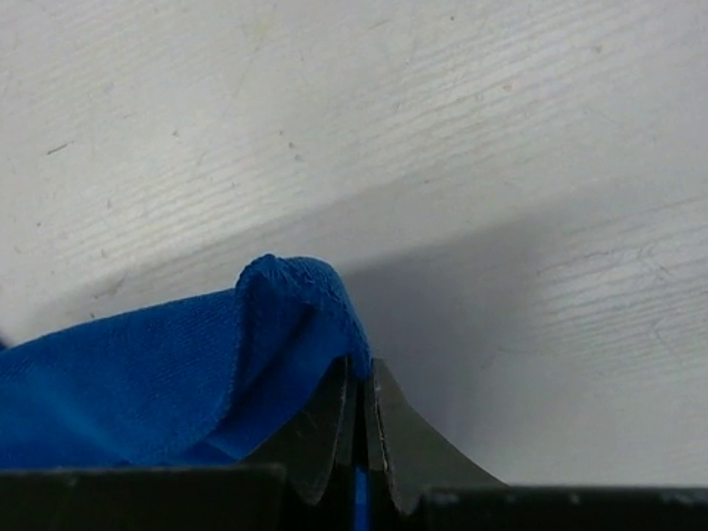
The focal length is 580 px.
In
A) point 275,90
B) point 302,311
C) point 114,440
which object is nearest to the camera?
point 302,311

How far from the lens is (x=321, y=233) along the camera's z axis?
0.204m

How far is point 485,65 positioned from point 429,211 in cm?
4.8

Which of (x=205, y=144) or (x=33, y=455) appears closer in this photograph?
(x=205, y=144)

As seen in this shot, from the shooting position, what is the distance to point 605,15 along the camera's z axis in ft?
0.563

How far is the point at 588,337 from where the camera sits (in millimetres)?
185

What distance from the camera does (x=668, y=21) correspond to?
0.549 ft

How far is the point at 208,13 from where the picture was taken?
0.203 meters

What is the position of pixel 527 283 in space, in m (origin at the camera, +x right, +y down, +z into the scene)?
(0.057, 0.006, 0.188)

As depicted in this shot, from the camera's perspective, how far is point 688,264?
17.5 cm

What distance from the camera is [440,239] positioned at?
0.193 meters

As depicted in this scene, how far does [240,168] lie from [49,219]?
0.283 ft

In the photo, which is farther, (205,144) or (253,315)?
(205,144)

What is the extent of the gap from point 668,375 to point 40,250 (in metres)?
0.238

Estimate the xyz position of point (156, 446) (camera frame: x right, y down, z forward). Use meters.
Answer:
(-0.075, 0.069, 0.217)

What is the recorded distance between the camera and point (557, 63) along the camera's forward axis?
17.7 centimetres

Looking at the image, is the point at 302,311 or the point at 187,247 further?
the point at 187,247

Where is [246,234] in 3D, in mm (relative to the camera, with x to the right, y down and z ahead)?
(-39, -11, 211)

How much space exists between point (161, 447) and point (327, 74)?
149 millimetres

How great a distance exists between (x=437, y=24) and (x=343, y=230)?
7.2 cm

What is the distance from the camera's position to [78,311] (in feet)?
0.773

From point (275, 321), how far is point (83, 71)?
4.84 inches

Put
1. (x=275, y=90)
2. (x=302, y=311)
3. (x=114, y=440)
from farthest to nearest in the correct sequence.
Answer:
(x=114, y=440)
(x=275, y=90)
(x=302, y=311)
